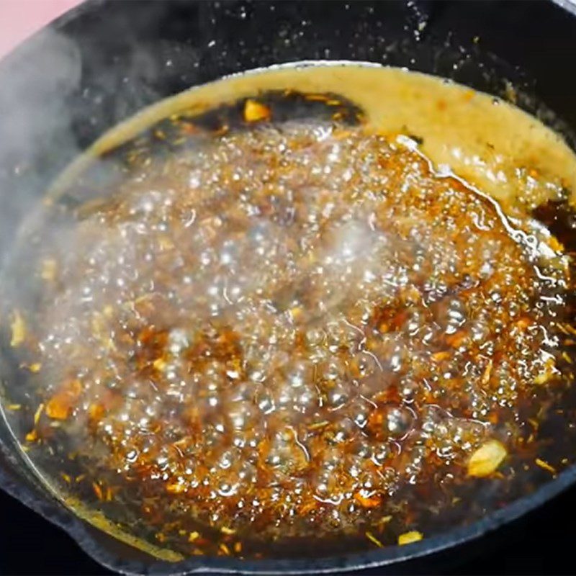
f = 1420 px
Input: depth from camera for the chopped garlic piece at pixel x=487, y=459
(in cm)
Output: 46.9 centimeters
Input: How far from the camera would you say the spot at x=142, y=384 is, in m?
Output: 0.496 meters
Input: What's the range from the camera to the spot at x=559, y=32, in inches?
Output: 20.8 inches
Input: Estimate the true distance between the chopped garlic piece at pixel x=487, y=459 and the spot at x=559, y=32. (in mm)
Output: 167 millimeters
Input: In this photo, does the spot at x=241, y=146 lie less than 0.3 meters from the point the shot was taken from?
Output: no
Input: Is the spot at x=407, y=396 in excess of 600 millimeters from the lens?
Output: no
